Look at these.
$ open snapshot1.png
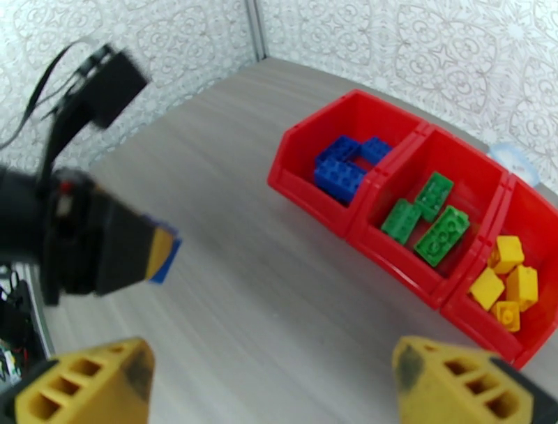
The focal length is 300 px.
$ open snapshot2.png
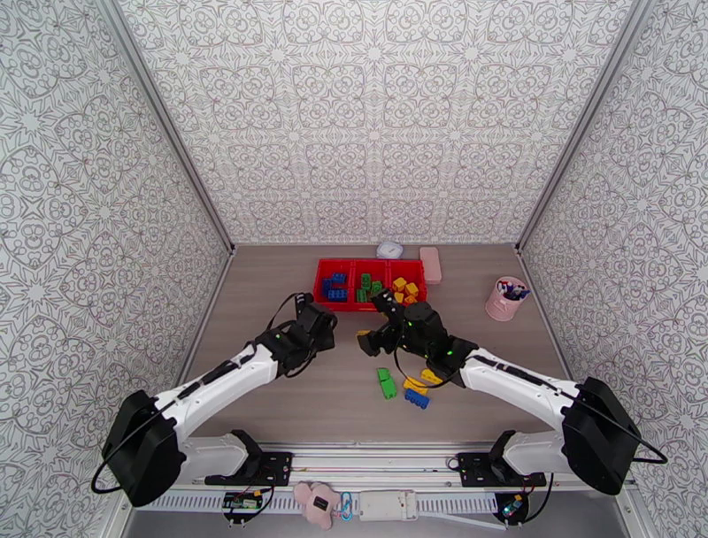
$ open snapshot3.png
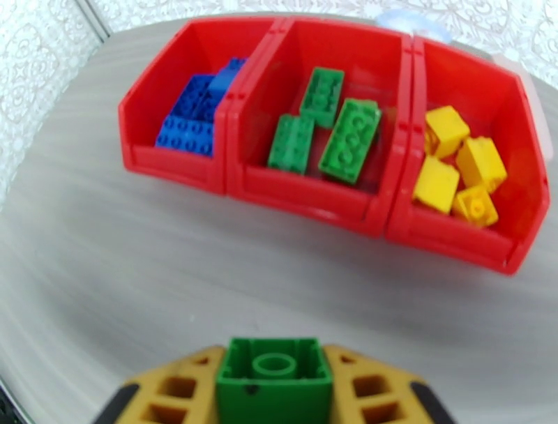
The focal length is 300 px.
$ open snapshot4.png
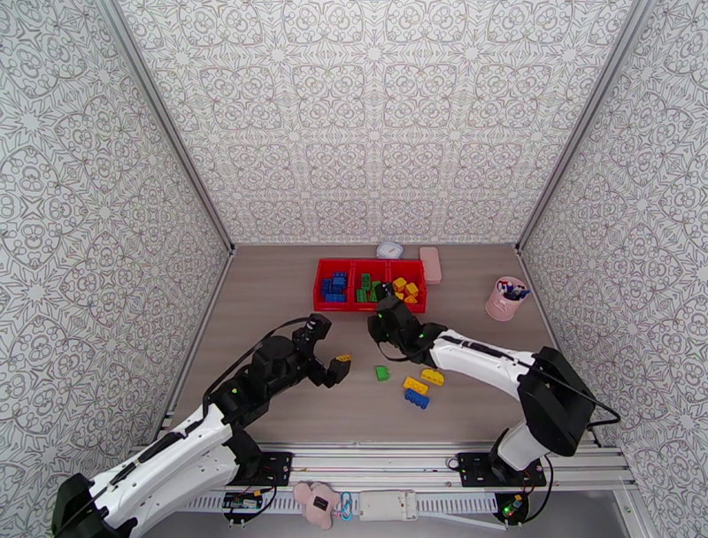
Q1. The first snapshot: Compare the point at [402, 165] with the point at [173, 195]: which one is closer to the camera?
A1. the point at [402, 165]

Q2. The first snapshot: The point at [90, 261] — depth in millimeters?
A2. 140 millimetres

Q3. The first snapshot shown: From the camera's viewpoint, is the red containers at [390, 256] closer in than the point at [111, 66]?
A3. nope

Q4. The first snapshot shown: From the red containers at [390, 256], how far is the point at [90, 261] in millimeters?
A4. 245 millimetres

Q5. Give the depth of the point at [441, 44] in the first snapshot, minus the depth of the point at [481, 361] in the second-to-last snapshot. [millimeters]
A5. 197 millimetres

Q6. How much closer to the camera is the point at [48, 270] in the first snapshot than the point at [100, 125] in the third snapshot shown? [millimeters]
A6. 231 millimetres

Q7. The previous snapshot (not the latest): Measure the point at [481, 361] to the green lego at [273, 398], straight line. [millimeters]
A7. 210 millimetres

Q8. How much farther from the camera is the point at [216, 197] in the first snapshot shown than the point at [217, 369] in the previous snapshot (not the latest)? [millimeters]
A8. 315 millimetres

